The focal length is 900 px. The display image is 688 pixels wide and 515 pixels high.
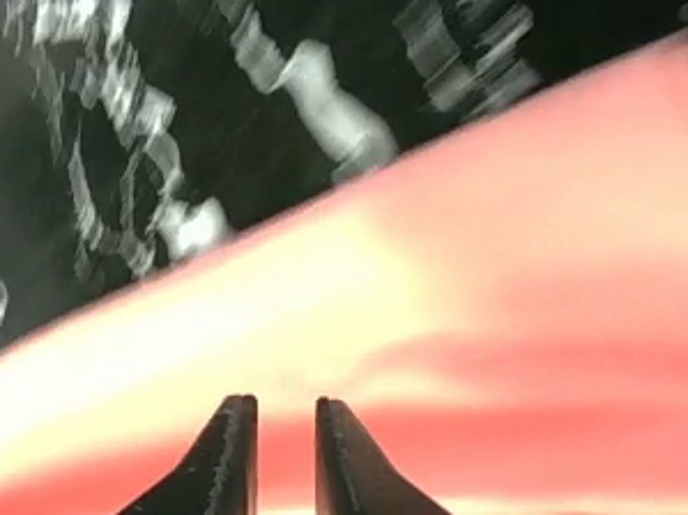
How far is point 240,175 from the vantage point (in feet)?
0.796

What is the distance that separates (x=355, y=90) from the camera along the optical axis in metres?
0.224

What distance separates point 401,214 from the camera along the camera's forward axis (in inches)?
8.75

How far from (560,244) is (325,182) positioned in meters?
0.063

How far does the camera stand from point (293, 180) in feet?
0.778

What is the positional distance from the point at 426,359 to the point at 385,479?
12.2cm

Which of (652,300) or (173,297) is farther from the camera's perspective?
(173,297)

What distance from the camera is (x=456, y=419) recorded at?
0.224 meters

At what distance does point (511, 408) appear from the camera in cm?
22.1

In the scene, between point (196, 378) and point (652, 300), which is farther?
point (196, 378)

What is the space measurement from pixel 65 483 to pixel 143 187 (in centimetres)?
11.0

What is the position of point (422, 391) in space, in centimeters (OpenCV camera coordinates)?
(1.9, 3.4, 22.7)

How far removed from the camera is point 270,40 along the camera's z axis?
22.8cm

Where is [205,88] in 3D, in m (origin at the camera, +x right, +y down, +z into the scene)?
(-0.037, -0.044, 0.238)

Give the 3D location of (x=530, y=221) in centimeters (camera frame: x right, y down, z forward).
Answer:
(4.2, -0.8, 20.7)

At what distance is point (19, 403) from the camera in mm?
295

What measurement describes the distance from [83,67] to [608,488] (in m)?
0.176

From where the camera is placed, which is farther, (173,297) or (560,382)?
(173,297)

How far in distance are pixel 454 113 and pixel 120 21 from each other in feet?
0.309

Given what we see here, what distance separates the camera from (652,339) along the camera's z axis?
0.675 feet
